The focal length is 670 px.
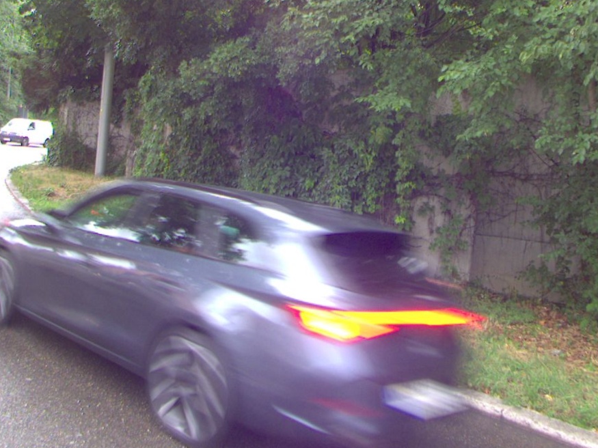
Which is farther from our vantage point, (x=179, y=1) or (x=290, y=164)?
(x=290, y=164)

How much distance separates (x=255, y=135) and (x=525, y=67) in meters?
5.38

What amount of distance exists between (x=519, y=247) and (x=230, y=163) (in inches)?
227

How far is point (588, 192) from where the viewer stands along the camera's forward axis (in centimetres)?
711

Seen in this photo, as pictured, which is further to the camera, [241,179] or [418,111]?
[241,179]

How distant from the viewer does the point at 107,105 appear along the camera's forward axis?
21889mm

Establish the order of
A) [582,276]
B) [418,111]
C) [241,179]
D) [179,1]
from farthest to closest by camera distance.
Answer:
1. [241,179]
2. [582,276]
3. [179,1]
4. [418,111]

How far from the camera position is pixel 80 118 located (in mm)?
24655

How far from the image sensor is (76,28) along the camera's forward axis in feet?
69.8

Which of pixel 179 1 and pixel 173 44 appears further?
pixel 173 44

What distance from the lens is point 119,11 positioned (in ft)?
32.3

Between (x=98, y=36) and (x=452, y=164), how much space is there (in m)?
15.9

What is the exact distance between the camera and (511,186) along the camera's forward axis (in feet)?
33.4

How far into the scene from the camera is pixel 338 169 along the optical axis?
9133 millimetres

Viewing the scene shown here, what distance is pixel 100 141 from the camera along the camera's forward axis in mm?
24780

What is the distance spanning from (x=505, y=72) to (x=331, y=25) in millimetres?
1932

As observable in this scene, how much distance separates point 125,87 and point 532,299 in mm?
19322

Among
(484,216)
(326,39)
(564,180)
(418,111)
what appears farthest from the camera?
(484,216)

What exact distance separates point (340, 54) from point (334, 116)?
188 cm

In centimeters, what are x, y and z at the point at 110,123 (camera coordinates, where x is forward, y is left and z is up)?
(2203, 625, 320)

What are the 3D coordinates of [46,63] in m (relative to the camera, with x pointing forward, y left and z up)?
(26.43, 10.10, 6.19)

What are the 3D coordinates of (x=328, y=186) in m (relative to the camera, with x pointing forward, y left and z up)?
(9.32, -0.41, 0.52)

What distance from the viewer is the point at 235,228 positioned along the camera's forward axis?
4122mm
